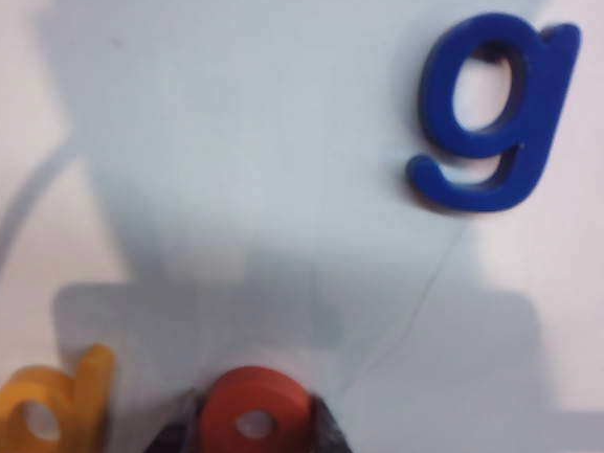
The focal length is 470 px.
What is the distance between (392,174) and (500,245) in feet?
0.072

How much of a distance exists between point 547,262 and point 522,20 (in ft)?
0.125

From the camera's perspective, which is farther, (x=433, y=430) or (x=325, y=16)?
(x=433, y=430)

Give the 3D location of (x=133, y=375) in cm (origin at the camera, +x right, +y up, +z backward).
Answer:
(-3.0, -2.7, -8.6)

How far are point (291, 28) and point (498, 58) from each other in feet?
0.097

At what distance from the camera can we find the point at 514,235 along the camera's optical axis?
7.7cm

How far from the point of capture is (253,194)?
2.94 inches

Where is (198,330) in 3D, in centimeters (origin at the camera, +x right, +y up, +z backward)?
(-1.8, -1.8, -8.3)

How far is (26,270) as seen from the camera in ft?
0.259

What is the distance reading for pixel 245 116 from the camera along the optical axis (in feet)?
0.232

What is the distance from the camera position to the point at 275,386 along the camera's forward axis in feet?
0.268

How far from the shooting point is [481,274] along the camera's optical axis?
0.261 feet

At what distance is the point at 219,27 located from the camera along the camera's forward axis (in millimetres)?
67

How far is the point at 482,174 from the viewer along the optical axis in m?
0.074

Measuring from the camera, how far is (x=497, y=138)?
2.73 inches

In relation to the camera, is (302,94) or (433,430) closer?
(302,94)

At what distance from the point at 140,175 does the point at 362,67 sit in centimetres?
3.7

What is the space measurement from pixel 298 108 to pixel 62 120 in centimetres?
3.5

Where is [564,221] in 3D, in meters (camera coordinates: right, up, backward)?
(0.042, 0.001, -0.076)

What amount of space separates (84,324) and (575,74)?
0.087 metres
